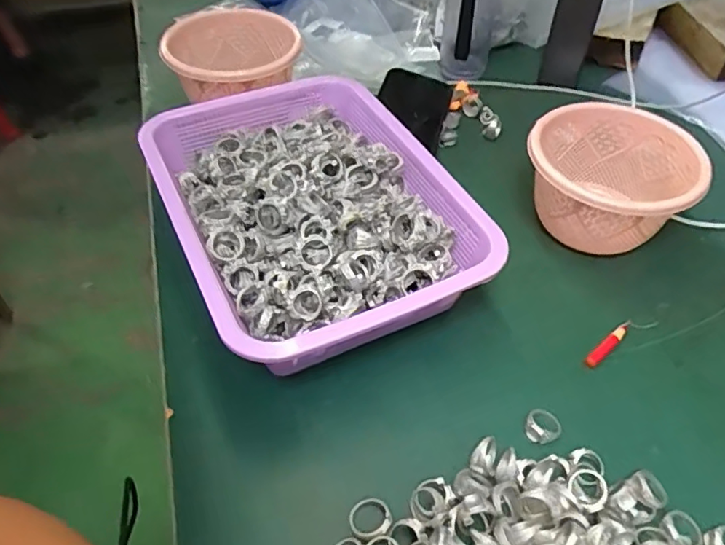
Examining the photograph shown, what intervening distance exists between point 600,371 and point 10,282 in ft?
5.019

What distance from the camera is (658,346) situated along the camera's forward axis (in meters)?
0.467

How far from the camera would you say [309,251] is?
1.437ft

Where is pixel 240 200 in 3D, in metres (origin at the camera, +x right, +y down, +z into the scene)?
(-0.102, -0.060, 0.476)

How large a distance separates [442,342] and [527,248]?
0.449 ft

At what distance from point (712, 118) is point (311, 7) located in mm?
554

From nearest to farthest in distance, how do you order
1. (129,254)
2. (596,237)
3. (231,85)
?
(596,237)
(231,85)
(129,254)

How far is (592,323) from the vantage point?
475 millimetres

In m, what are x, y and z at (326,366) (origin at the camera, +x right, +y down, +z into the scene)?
(-0.028, 0.073, 0.444)

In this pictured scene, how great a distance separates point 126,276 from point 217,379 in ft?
3.622

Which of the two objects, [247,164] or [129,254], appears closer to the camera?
[247,164]

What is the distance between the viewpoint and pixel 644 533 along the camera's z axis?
0.361m

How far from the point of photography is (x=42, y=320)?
1.386 m

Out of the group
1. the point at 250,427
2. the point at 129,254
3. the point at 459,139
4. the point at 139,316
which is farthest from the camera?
the point at 129,254

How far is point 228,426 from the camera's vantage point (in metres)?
0.417

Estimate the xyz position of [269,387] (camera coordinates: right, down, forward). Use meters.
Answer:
(-0.071, 0.088, 0.433)

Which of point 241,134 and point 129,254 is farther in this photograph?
point 129,254

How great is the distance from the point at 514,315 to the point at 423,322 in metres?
0.077

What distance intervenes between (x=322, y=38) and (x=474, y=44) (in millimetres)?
217

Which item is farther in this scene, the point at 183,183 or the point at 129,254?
the point at 129,254

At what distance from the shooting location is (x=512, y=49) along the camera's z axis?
80.6 cm

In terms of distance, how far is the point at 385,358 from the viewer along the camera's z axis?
45.1 cm

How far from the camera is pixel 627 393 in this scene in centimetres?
43.4
